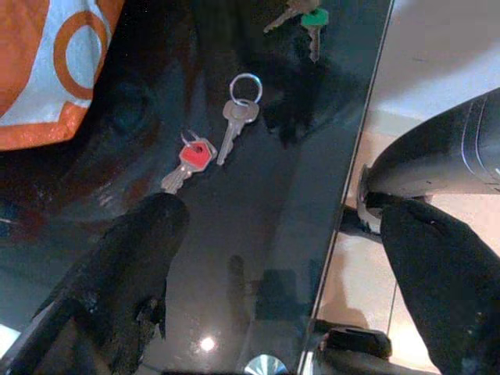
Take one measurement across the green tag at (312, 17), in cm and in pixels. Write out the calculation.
Real size ≈ 2.2 cm
Edges: (301, 18), (328, 16)
Size in the image = √((328 − 301)² + (18 − 16)²) = 27 px
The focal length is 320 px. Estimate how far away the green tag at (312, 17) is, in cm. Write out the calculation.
Depth = focal length × real size / size in the image = 320 × 2.2 / 27 = 26.1 cm
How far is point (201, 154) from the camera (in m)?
0.238
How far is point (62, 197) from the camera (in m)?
0.245
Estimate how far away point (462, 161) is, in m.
0.303
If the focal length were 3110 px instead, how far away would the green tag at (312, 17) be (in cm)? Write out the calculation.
Depth = focal length × real size / size in the image = 3110 × 2.2 / 27 = 253.4 cm
